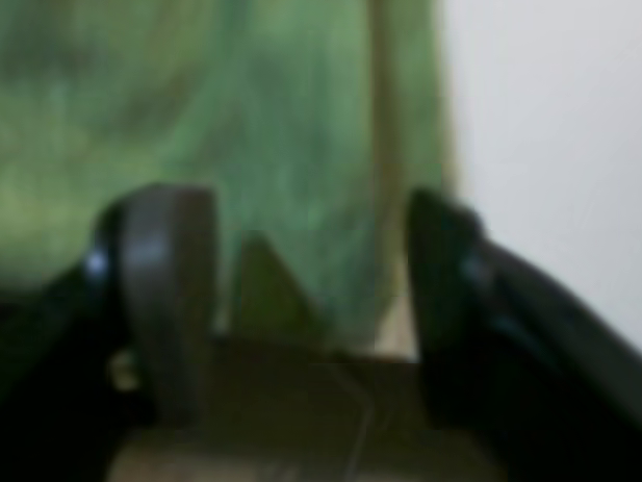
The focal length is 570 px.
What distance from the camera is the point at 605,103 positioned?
151mm

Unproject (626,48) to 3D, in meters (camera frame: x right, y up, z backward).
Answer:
(0.078, 0.049, -0.149)

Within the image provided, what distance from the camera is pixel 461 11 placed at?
140 millimetres

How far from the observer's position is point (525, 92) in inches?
5.78

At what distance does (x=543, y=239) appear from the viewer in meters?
0.156

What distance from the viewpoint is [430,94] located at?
14.2 centimetres

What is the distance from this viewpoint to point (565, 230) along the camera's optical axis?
6.19 inches

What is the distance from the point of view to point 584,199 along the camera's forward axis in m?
0.156

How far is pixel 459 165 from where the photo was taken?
147 millimetres

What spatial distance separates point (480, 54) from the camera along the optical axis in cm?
14.3
